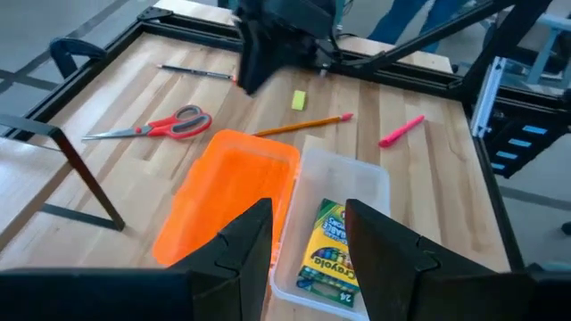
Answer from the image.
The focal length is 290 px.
The distance from the camera to the dark thin stick at 193,71 is 58.4 centimetres.
The distance from the camera to the yellow-green crayon pack at 329,251 is 34.6 centimetres.
The distance from the camera to the spot at 39,60 is 189.4 centimetres.
The distance from the camera to the spot at 161,160 is 44.1 centimetres.
The distance from the camera to the spot at 27,34 is 204.9 centimetres.
The distance from the camera to the spot at 415,262 is 6.2 centimetres.
The camera sees the spot at 537,111 at a depth of 61.7 centimetres.
